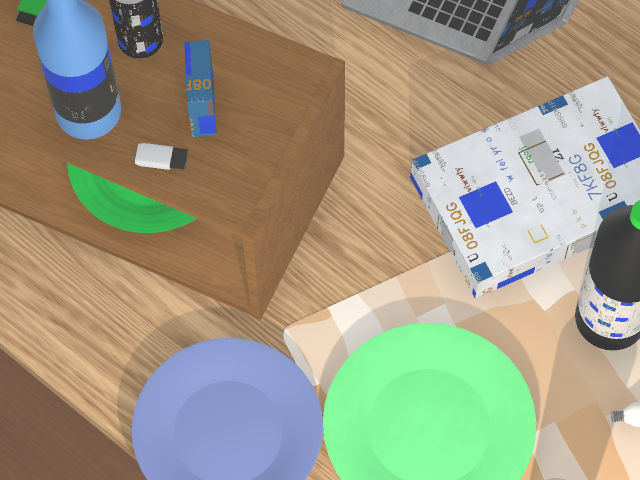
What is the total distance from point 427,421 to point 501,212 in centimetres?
27.3

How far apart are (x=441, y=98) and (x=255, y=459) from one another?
21.16 inches

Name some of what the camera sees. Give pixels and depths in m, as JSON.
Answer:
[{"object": "plate", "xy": [429, 409], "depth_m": 2.451}]

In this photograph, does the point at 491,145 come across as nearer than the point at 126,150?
No

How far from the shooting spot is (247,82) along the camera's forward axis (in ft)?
7.729

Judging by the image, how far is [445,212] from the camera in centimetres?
250.1

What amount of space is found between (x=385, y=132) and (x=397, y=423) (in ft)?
1.286

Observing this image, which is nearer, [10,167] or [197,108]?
[197,108]

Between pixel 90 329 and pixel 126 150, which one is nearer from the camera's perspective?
pixel 126 150

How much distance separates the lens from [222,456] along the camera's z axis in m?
2.432

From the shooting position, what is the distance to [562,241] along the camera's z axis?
248.4cm

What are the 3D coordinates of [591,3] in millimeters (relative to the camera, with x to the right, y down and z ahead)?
(356, -310, 2680)

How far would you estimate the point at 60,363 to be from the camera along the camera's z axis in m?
2.485

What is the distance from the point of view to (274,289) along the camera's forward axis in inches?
98.88

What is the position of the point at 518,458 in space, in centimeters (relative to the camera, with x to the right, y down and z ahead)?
(23.4, 25.8, 241.3)

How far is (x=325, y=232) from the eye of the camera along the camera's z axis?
2.552 metres

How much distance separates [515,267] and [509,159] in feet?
0.469

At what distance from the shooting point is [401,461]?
2.426m
